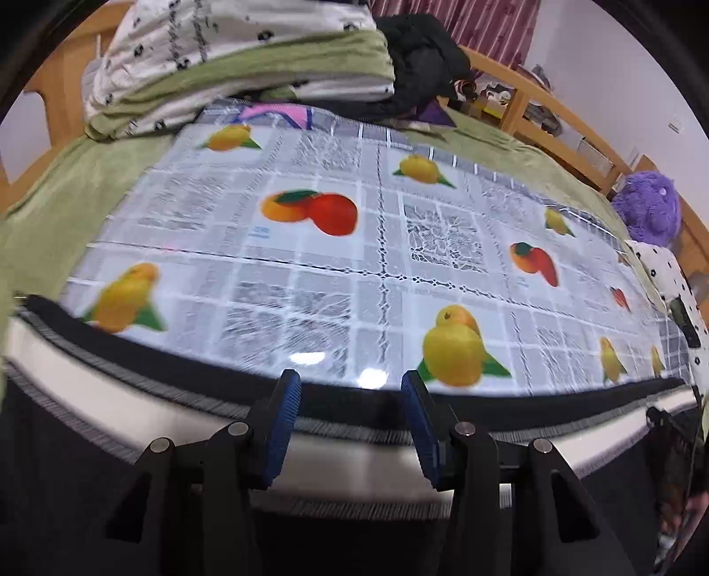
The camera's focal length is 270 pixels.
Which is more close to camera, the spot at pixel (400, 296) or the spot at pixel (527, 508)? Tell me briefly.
The spot at pixel (527, 508), I think.
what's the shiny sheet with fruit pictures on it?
It looks like a plastic tablecloth or cover spread out flat.
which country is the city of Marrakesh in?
Marrakesh is in Morocco.
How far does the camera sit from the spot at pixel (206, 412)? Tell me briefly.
Roughly 0.125 m.
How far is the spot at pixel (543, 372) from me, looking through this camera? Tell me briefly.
Its depth is about 0.184 m.
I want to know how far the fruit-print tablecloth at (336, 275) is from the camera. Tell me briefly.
Depth: 0.194 m.
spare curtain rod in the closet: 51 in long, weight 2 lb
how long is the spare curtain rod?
The spare curtain rod is 51 in long.
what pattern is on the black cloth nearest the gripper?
a wide white stripe with thinner grey bands
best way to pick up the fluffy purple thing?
Close the gripper gently around it, since it looks soft and will squash.
